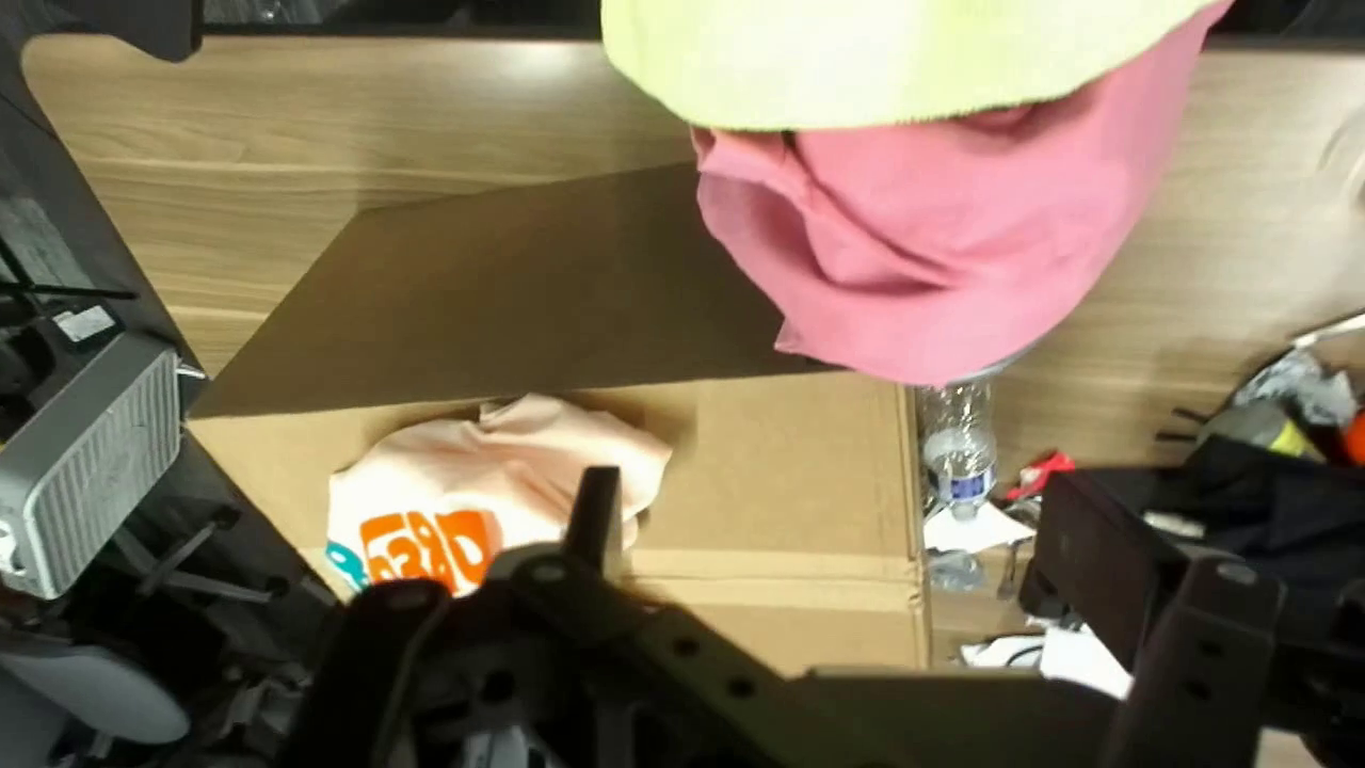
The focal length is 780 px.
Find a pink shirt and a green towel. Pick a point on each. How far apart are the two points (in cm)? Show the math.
Pink shirt: at (926, 236), depth: about 22.6 cm
Green towel: at (755, 65), depth: about 20.7 cm
Difference in the image plane: about 6.6 cm
Depth difference = 22.6 - 20.7 = 1.9 cm
Total distance = sqrt(difference in the image plane^2 + depth difference^2) = sqrt(6.6^2 + 1.9^2) = 6.9 cm
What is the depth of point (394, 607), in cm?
10.3
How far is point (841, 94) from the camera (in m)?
0.20
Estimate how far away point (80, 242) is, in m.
1.78
